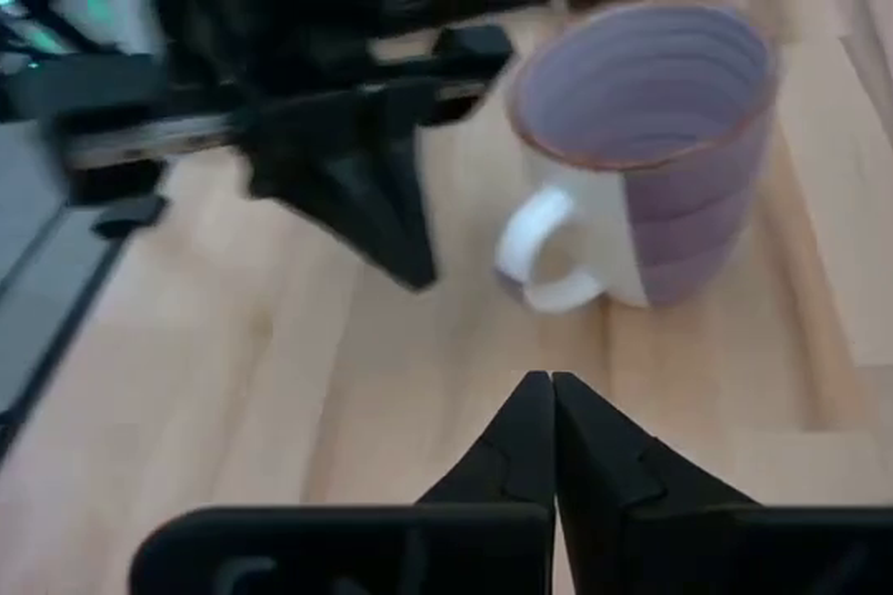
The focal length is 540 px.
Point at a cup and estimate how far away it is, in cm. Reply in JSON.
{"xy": [640, 98], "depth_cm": 21.3}
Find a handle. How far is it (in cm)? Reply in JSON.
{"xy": [549, 212], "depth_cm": 17.1}
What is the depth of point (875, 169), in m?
0.253
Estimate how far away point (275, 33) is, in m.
0.182
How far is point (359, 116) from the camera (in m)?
0.193
